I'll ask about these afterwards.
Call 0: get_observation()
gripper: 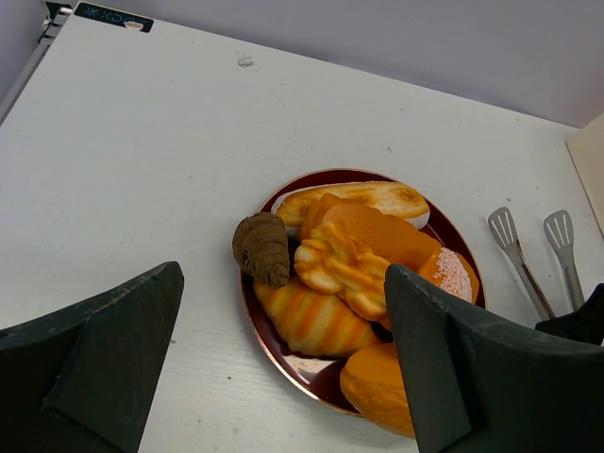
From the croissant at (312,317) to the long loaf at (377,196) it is 7.1 inches.
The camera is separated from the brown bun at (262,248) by 13.8 inches.
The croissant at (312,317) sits 14.3 inches from the camera.
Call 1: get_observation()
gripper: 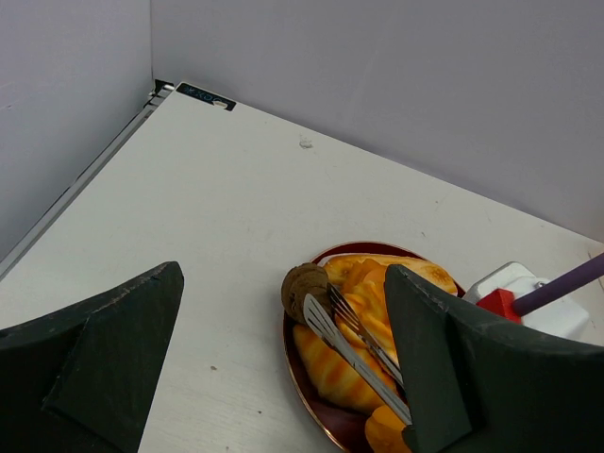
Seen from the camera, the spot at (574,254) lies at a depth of 28.3 inches.
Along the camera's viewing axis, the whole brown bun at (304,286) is 16.0 inches out.
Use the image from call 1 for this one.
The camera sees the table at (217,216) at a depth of 21.1 inches.
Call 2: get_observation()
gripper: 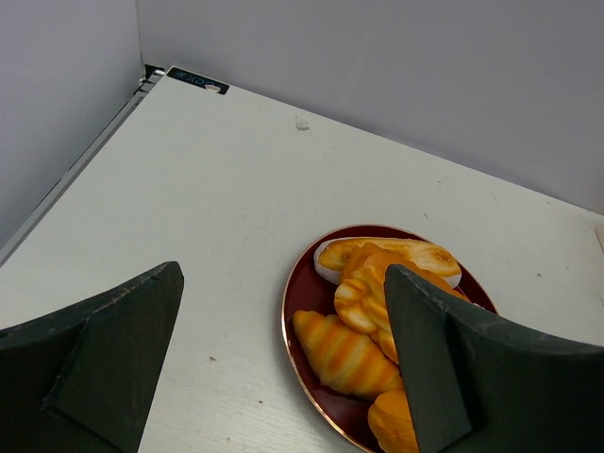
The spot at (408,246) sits 19.6 inches from the camera.
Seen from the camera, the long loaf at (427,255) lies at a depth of 19.6 inches.
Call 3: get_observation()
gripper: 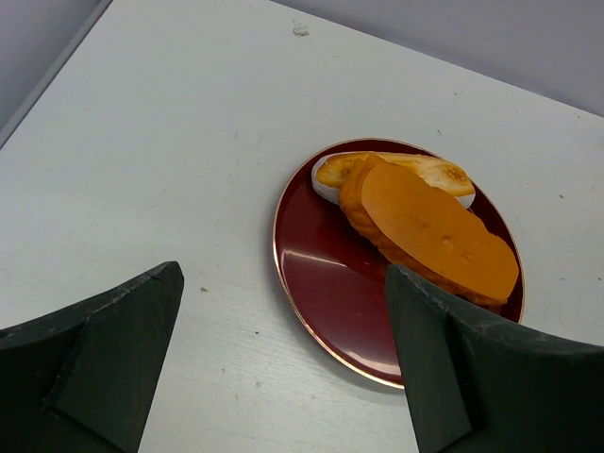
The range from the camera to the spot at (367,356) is 14.5 inches.
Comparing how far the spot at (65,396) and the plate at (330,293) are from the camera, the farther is the plate at (330,293).
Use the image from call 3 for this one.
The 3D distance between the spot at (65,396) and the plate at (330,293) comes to 13.0 inches.
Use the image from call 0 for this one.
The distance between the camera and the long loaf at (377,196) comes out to 18.0 inches.
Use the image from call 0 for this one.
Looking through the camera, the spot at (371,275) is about 14.7 inches away.
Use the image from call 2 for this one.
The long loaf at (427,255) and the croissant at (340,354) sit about 7.7 inches from each other.
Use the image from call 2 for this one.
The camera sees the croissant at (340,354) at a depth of 15.2 inches.
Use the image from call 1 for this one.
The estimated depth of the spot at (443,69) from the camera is 23.7 inches.
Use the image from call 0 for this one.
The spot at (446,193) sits 21.8 inches from the camera.
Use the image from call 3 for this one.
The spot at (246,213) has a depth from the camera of 16.4 inches.
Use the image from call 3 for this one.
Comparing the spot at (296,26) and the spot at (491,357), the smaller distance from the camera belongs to the spot at (491,357).
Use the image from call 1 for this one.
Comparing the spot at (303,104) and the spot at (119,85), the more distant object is the spot at (303,104).
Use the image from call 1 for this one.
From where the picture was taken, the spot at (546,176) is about 27.6 inches away.
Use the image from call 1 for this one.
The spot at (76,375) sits 3.1 inches from the camera.
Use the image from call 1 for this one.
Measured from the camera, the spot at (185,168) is 22.7 inches away.
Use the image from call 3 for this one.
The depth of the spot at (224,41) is 21.0 inches.
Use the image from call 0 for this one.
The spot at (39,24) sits 22.2 inches from the camera.
